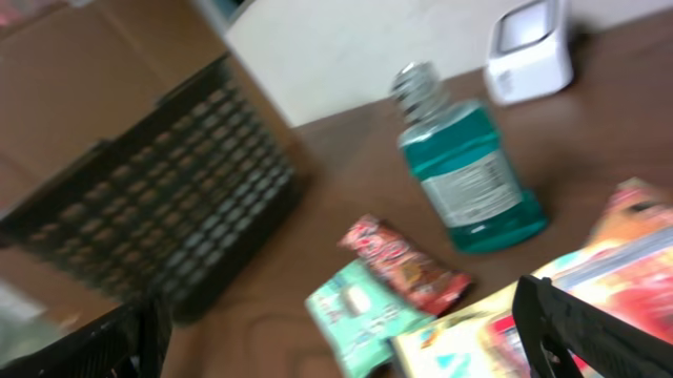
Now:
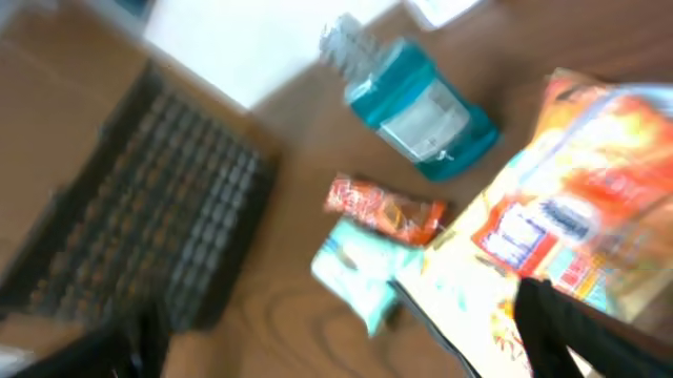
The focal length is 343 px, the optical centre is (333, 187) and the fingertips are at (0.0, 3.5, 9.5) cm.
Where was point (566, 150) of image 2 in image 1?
[632, 267]
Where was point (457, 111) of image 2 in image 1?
[511, 190]
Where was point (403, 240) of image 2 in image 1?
[414, 303]
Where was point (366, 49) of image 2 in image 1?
[438, 101]
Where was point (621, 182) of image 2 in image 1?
out of view
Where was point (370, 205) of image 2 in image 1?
[390, 255]
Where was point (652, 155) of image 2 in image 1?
out of view
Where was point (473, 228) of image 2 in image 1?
[495, 317]
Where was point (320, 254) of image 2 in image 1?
[322, 288]
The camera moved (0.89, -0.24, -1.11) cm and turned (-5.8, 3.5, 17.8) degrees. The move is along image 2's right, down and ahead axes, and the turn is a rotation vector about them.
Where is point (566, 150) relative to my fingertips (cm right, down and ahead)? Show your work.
Same point in image 1: (632, 267)
Lens distortion: small
Without the rotation = (632, 267) rotated by (5.8, -3.5, -17.8) degrees = (600, 142)
Parallax in x = 600 - 566 = 34 px
Pixels from centre = 600 - 333 = 267 px
Depth = (focal length · move right - pixels from centre · move ahead) / parallax = (343 · 0.89 - 267 · (-1.11)) / 34 = (305.27 - (-296.37)) / 34 = 601.64 / 34 = 17.7 cm
Right of the camera ≈ 12.2 cm
Down from the camera ≈ -1.9 cm
From the fingertips = (right, down, depth) - fingertips = (12.2, -1.9, 17.7) - (0.0, 3.5, 9.5) = (12.2, -5.4, 8.2) cm
Between the fingers? no
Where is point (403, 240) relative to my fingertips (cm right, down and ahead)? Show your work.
Same point in image 1: (414, 303)
Lens distortion: small
Without the rotation = (414, 303) rotated by (5.8, -3.5, -17.8) degrees = (416, 239)
Parallax in x = 416 - 403 = 13 px
Pixels from centre = 416 - 333 = 83 px
Depth = (focal length · move right - pixels from centre · move ahead) / parallax = (343 · 0.89 - 83 · (-1.11)) / 13 = (305.27 - (-92.13)) / 13 = 397.4 / 13 = 30.6 cm
Right of the camera = (x - centre x) · depth / focal length = (403 - 333) · 30.6 / 343 = 6.2 cm
Down from the camera = (y - centre y) · depth / focal length = (240 - 187) · 30.6 / 343 = 4.7 cm
From the fingertips = (right, down, depth) - fingertips = (6.2, 4.7, 30.6) - (0.0, 3.5, 9.5) = (6.2, 1.2, 21.1) cm
Between the fingers? no
